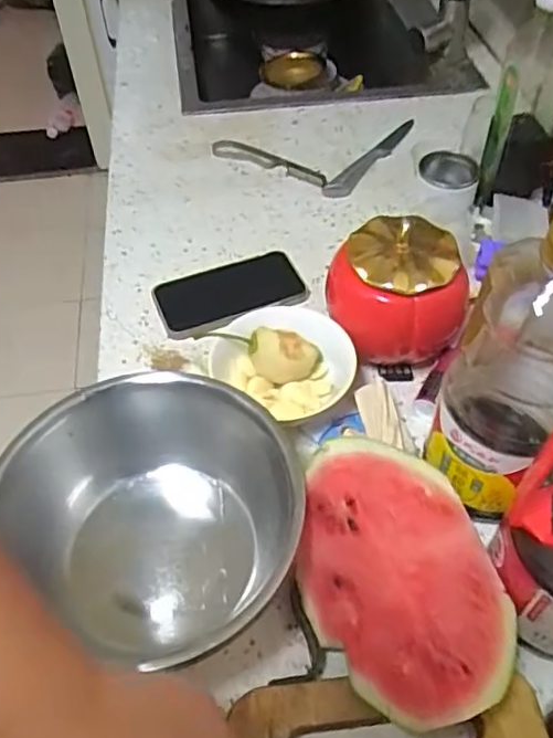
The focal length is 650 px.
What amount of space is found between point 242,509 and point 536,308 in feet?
0.877

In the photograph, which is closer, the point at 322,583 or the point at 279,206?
the point at 322,583

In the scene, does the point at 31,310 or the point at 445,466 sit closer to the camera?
the point at 445,466

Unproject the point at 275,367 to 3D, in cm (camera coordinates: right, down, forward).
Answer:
(-0.1, -0.2, 56.3)

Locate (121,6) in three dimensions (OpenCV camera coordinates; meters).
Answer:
(-0.283, -0.665, 1.187)

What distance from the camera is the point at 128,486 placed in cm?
54.4

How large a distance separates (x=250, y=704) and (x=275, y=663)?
0.042 m

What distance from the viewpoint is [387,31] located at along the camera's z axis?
4.021 ft

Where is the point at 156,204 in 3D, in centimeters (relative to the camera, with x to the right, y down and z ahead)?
(-14.5, -19.8, 78.7)

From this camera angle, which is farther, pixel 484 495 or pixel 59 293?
pixel 59 293

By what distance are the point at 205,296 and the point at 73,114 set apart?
1684 millimetres

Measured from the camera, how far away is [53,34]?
2071 millimetres

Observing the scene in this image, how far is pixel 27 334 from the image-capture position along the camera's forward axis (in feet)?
6.879

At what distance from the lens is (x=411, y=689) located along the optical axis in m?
0.377

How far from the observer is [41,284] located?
2.064m

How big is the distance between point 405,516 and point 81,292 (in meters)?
1.804

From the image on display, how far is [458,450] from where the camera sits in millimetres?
464

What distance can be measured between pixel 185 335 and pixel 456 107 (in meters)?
0.526

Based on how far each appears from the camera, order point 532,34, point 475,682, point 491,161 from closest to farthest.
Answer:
1. point 475,682
2. point 532,34
3. point 491,161

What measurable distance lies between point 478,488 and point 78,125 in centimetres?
202.6

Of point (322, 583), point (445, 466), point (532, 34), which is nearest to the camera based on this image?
point (322, 583)

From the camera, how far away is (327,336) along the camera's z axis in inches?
22.92

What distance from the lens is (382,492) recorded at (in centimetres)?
42.5
